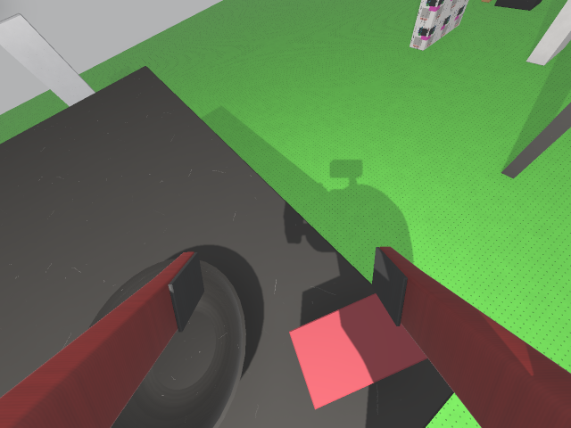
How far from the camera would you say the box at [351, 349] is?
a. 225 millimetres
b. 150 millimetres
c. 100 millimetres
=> b
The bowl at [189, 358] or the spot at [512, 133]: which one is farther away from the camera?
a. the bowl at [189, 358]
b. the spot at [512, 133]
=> b
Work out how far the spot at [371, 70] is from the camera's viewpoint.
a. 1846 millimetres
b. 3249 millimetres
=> a
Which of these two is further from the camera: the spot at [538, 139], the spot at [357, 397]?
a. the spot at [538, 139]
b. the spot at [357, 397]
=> a
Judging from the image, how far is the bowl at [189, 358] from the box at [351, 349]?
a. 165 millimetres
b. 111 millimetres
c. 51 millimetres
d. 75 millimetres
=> a
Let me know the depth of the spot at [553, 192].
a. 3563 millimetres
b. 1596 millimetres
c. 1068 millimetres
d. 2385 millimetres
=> c
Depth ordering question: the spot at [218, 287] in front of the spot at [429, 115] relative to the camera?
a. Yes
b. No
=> a
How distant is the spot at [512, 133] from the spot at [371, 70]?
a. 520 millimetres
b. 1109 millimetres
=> b
